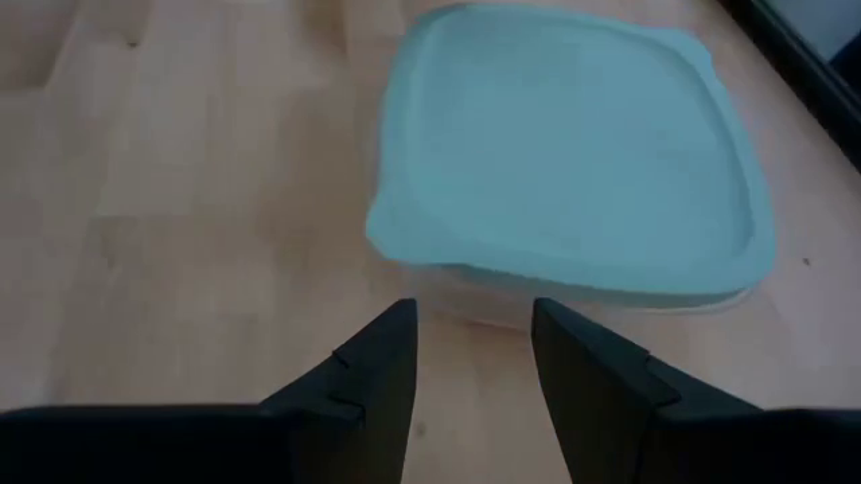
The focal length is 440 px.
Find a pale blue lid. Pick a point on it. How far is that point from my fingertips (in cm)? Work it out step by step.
Where the fingertips would meet: pixel (475, 318), depth ≈ 10.9 cm
Pale blue lid: pixel (572, 175), depth ≈ 16.7 cm
Ahead = object depth - fingertip depth = 16.7 - 10.9 = 5.8 cm
Right of the fingertips ≈ 4.3 cm
Down from the fingertips ≈ -4.5 cm
Straight-line distance = sqrt(ahead^2 + right^2 + down^2) = sqrt(5.8^2 + 4.3^2 + (-4.5)^2) = 8.5 cm
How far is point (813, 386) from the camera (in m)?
0.212
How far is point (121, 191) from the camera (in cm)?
22.0
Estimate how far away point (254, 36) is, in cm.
29.5
